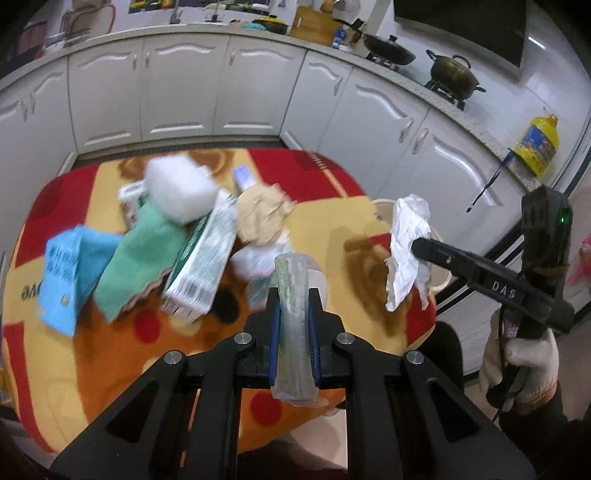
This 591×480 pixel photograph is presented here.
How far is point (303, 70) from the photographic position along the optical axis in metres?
1.08

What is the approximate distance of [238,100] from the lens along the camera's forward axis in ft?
3.75

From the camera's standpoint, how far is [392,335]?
22.6 centimetres

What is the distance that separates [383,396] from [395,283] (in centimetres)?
14.2

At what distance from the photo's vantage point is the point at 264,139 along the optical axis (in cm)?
144.6

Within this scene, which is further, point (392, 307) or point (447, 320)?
point (447, 320)

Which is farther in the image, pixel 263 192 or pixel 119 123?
pixel 119 123

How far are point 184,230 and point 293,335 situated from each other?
13.0 centimetres

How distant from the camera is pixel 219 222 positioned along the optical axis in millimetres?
192

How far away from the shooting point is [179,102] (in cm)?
98.5

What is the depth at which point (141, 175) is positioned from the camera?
271 millimetres

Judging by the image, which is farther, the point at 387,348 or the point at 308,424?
the point at 308,424

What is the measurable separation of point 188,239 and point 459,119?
2.406 ft

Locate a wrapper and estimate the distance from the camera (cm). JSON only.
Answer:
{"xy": [294, 314], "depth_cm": 11.2}

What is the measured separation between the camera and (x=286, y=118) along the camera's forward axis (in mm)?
1350

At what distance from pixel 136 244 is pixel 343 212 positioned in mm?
277

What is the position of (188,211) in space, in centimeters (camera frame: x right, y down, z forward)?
(-8.0, -2.4, 16.3)

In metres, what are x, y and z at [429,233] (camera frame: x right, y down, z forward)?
(0.133, -0.008, 0.192)
